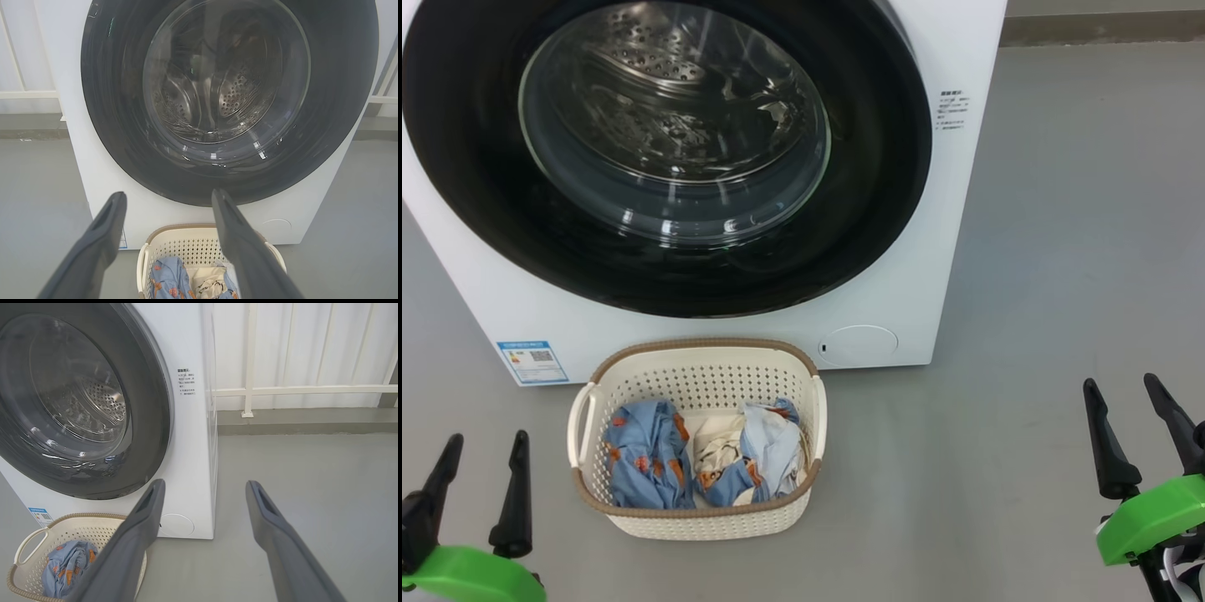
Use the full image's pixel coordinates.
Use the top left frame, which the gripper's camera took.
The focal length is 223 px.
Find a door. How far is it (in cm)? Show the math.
Position in the image: (112, 117)
Opposite edges: (86, 103), (364, 103)
Size in pixels = 364 - 86 = 278 px
Real size ≈ 46.2 cm
Depth = focal length · real size / size in pixels = 223 · 46.2 / 278 = 37.1 cm
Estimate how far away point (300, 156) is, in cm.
42.3
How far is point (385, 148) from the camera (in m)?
1.205
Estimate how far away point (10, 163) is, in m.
0.980
